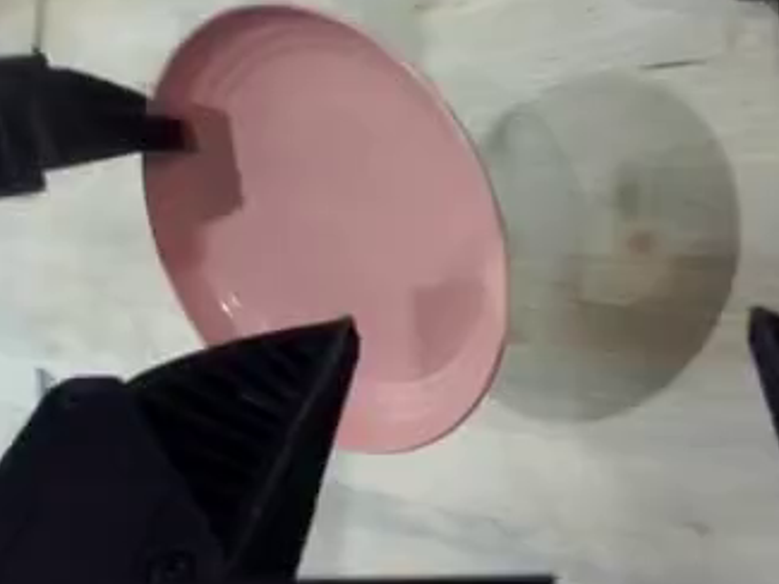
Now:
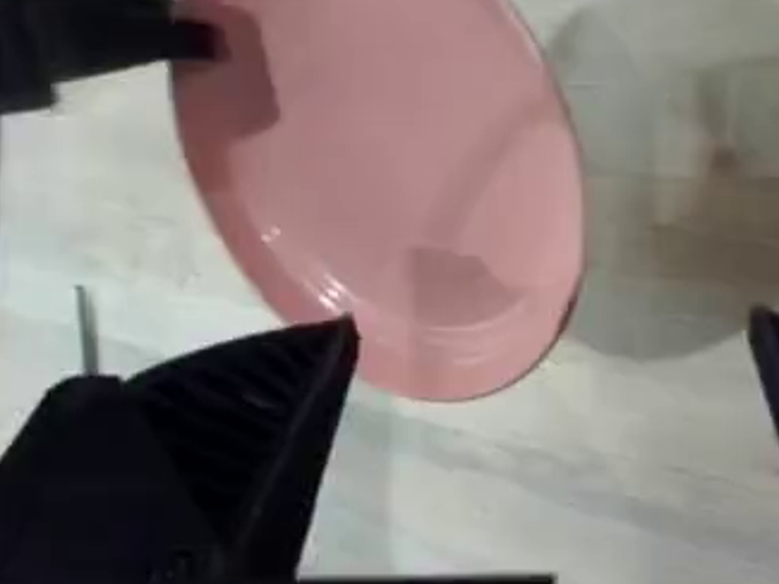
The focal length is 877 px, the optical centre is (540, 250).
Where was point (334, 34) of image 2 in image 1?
[285, 136]
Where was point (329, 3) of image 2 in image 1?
[281, 109]
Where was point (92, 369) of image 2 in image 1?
hidden
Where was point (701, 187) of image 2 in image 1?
[621, 265]
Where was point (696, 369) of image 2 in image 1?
[622, 431]
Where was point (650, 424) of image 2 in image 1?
[581, 485]
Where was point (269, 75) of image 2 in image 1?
[228, 170]
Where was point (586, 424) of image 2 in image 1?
[523, 487]
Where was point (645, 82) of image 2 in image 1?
[571, 172]
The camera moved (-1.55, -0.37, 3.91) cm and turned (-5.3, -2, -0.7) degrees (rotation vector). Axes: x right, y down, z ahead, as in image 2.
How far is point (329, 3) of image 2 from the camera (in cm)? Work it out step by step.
In image 1: (281, 109)
Lens distortion: small
Corrected for the turn = (281, 109) rotated by (5.3, 2, 0.7) degrees = (312, 23)
Parallax in y = 23 - 3 = 20 px
Pixels from centre = 23 - 250 = -227 px
Depth = (focal length · move down - pixels from centre · move ahead) / parallax = (877 · (-0.37) - (-227) · 3.91) / 20 = (-324.49 - (-887.57)) / 20 = 563.08 / 20 = 28.2 cm
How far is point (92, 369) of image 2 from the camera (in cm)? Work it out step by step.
In image 1: hidden, so can't triangulate
Depth ≈ 72.8 cm
